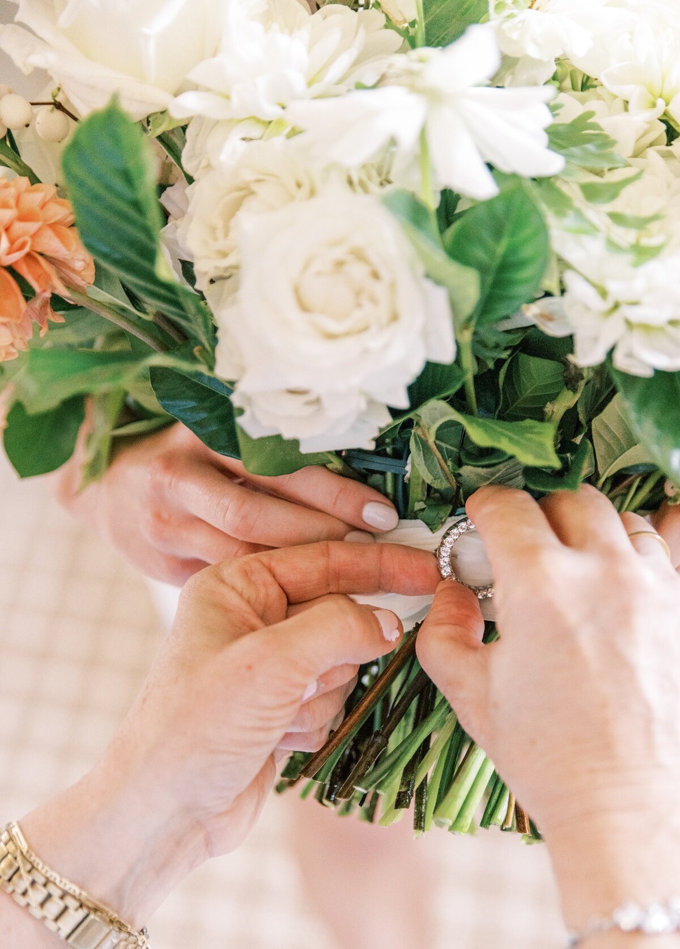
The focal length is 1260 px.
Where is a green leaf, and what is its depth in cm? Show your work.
Position in the image: (127, 216)
Opposite edges: (85, 119), (205, 347)
Size in pixels = sqrt((205 - 85)^2 + (347 - 119)^2) = 258 px
Actual size ≈ 7.8 cm
Depth = focal length * actual size / size in pixels = 1260 * 7.8 / 258 = 38.1 cm
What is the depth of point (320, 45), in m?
0.40
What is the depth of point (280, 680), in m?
0.47
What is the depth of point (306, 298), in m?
0.37
